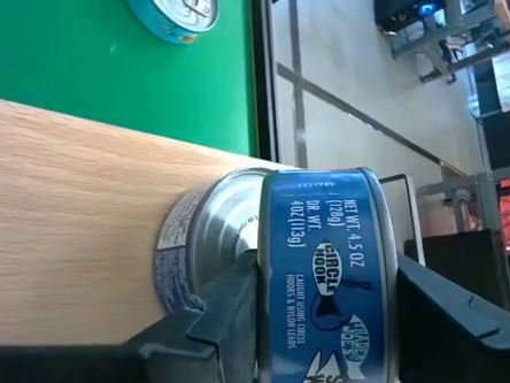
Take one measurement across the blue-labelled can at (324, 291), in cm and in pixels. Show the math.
True size ≈ 3.1 cm
Opposite edges: (261, 291), (394, 291)
Size in pixels = 394 − 261 = 133 px
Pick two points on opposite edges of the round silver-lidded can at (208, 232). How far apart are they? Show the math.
True size ≈ 7.3 cm
Opposite edges: (156, 291), (265, 169)
Size in pixels = √((265 − 156)² + (291 − 169)²) = 164 px
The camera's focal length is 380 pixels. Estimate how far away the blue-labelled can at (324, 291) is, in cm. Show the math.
Distance = focal length × true size ÷ size in pixels = 380 × 3.1 ÷ 133 = 8.9 cm
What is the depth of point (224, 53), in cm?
42.6
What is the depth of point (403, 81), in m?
3.177
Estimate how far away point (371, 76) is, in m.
2.717
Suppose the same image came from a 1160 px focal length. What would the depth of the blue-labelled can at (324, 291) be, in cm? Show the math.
Distance = focal length × true size ÷ size in pixels = 1160 × 3.1 ÷ 133 = 27.0 cm
